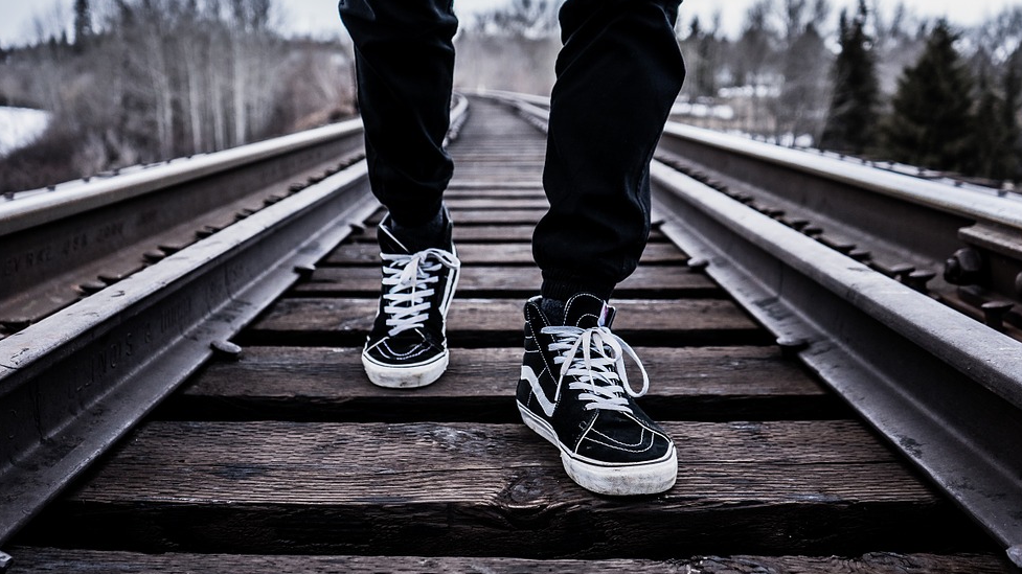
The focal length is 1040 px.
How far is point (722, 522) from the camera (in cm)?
96.6
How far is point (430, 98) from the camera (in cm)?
130.5
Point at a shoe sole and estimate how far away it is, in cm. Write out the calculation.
Position in the image: (607, 472)
Opposite edges: (519, 414), (672, 487)
Size in the image = sqrt((672 - 519)^2 + (487 - 414)^2) = 170 px
Physical size ≈ 16.0 cm
Distance = focal length * physical size / size in the image = 1040 * 16.0 / 170 = 97.9 cm
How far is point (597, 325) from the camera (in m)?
1.124
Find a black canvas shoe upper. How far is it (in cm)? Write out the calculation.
Position in the image: (586, 385)
Opposite edges: (537, 299), (633, 463)
Size in the image = sqrt((633 - 537)^2 + (463 - 299)^2) = 190 px
Physical size ≈ 20.1 cm
Distance = focal length * physical size / size in the image = 1040 * 20.1 / 190 = 110.0 cm
